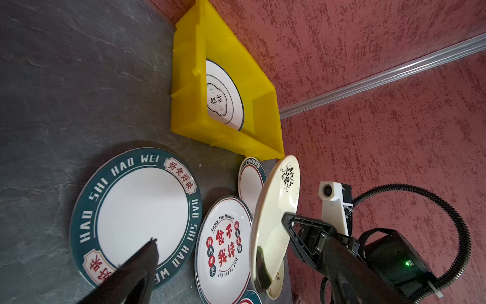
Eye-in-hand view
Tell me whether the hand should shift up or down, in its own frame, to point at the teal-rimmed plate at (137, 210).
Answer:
down
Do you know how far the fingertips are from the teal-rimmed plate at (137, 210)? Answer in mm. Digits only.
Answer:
206
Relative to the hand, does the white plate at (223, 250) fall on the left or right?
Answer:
left
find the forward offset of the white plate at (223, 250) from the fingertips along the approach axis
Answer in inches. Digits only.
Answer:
6.9
